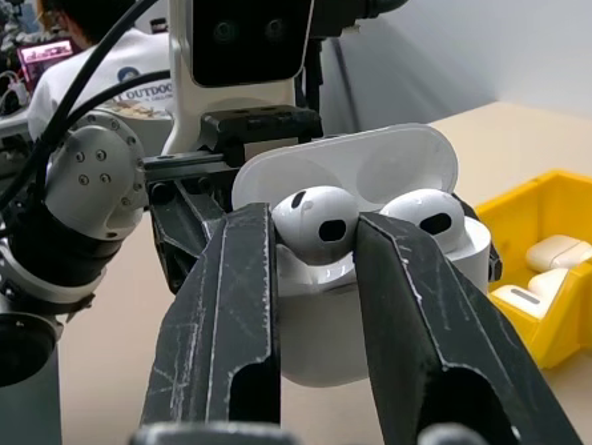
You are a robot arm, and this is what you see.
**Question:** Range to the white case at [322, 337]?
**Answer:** Maybe 117 mm.

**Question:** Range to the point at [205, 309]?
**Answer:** Maybe 66 mm.

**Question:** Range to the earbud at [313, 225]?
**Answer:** Maybe 95 mm.

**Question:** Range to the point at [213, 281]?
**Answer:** Maybe 70 mm.

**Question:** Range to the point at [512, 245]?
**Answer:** Maybe 447 mm.

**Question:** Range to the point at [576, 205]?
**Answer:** Maybe 459 mm.

